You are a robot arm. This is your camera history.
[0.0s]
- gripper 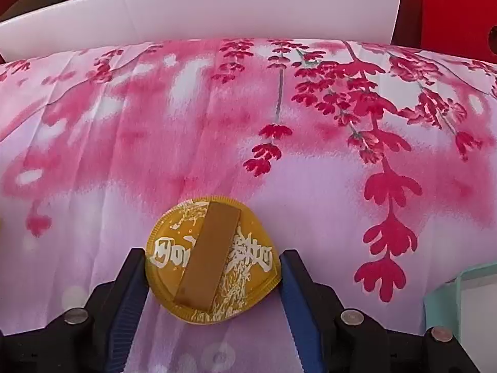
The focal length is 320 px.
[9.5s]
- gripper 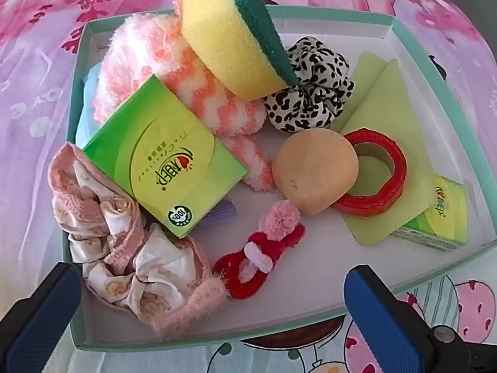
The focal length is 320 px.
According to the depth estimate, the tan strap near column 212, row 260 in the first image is 11.1 cm from the camera.
